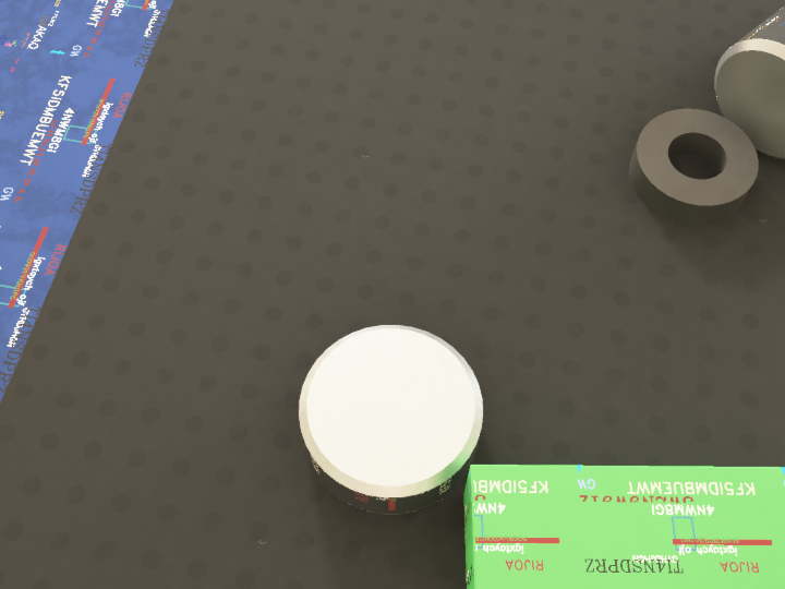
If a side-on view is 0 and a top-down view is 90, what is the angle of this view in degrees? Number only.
61
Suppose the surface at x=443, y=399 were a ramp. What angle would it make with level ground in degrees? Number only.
0
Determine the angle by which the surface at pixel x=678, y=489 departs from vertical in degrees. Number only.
90
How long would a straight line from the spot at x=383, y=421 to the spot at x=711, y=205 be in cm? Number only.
21.7
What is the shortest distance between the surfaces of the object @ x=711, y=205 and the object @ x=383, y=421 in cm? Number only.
15.2
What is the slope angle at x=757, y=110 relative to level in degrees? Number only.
90
